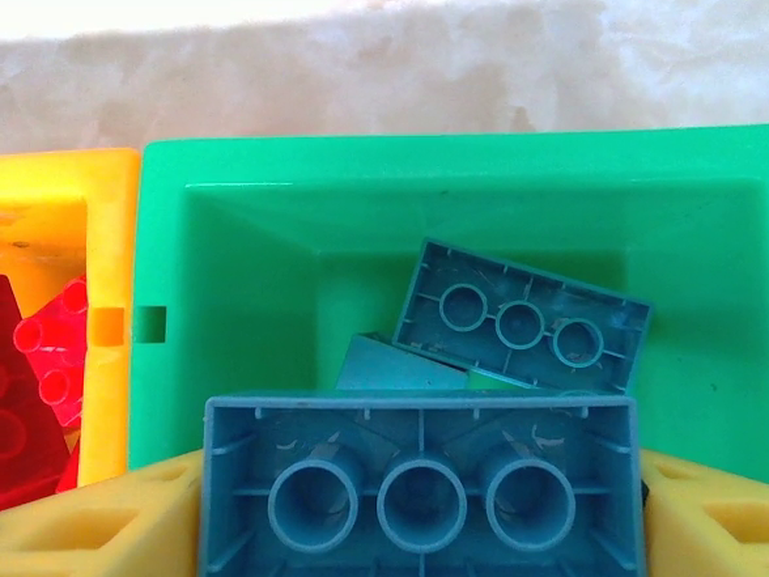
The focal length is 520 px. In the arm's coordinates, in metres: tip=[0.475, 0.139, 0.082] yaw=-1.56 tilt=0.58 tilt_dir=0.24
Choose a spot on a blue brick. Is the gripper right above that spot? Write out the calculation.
Blue brick: pixel (419, 484)
Going straight down, the gripper lands at: (422, 473)
Error right in the picture ≈ 0.002 m
Error up in the picture ≈ 0.002 m
Picture right, in the arm's axes = (cos(yaw), sin(yaw)) = (cos(-1.56), sin(-1.56)) = (0.011, -1.000)
Picture up, in the arm's axes = (-sin(yaw), cos(yaw)) = (1.000, 0.011)
Move = error right × picture right + error up × picture up = 0.002 × (0.011, -1.000) + 0.002 × (1.000, 0.011) = (0.002, -0.002) m
New position = tip + move = (0.475, 0.139) + (0.002, -0.002) = (0.477, 0.137) m
Length of the move = √(0.002² + (-0.002)²) = 0.003 m
Lined up (within 0.02 m)? 0.003 < 0.02, so yes
